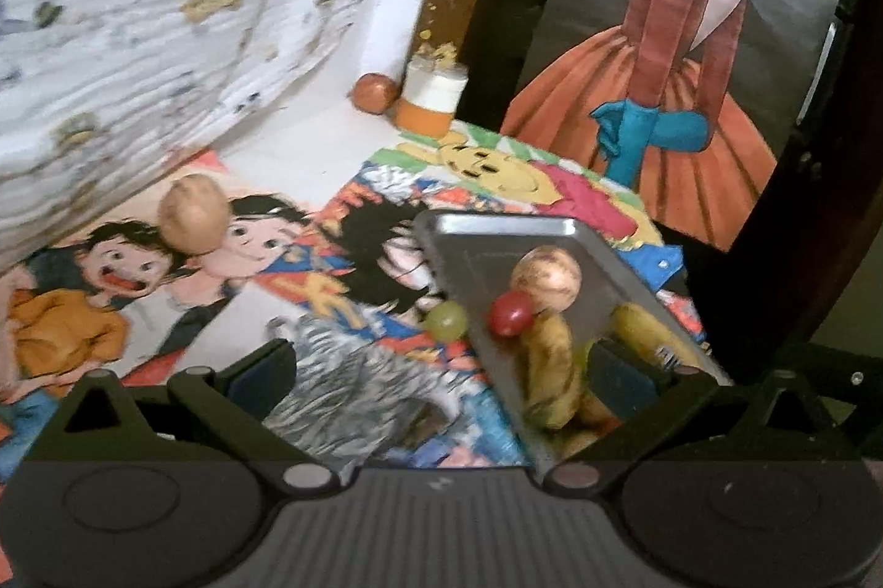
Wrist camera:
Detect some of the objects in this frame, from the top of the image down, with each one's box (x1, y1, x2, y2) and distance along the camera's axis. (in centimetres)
1. white orange jar: [395, 55, 468, 139], 59.4 cm
2. brown round fruit: [350, 73, 399, 115], 62.9 cm
3. brown round fruit: [158, 174, 231, 256], 25.7 cm
4. metal tray: [414, 210, 693, 480], 38.8 cm
5. brown round fruit: [510, 246, 581, 312], 31.8 cm
6. green grape: [424, 301, 467, 343], 28.1 cm
7. yellow banana: [610, 303, 715, 375], 32.4 cm
8. yellow banana: [521, 311, 582, 430], 24.4 cm
9. crumpled gray cloth: [263, 315, 461, 480], 22.4 cm

